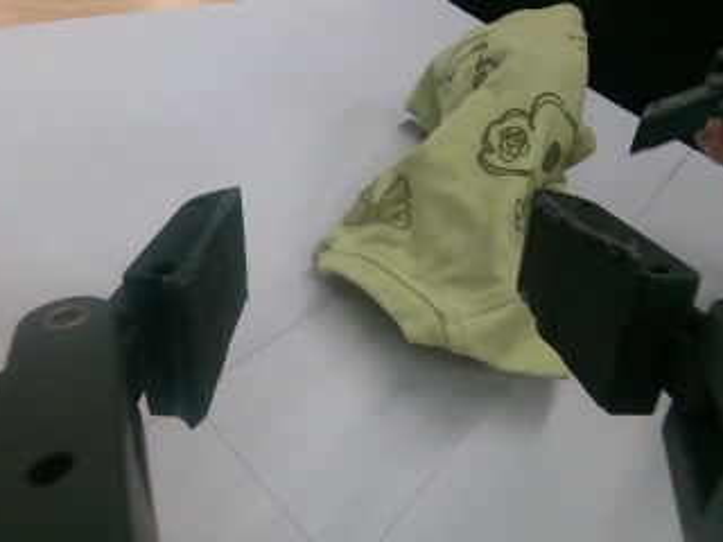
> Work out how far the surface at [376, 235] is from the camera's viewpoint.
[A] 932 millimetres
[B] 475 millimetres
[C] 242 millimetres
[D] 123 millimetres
[C] 242 millimetres
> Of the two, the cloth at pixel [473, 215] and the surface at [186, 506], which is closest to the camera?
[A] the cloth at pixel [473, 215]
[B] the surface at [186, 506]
[B] the surface at [186, 506]
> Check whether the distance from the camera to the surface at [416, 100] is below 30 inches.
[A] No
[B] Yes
[B] Yes
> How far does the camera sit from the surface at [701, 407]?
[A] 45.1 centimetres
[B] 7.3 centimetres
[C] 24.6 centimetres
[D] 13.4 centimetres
[B] 7.3 centimetres
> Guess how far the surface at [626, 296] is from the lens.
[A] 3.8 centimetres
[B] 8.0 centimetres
[B] 8.0 centimetres
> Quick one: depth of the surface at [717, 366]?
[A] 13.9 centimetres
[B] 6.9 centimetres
[B] 6.9 centimetres
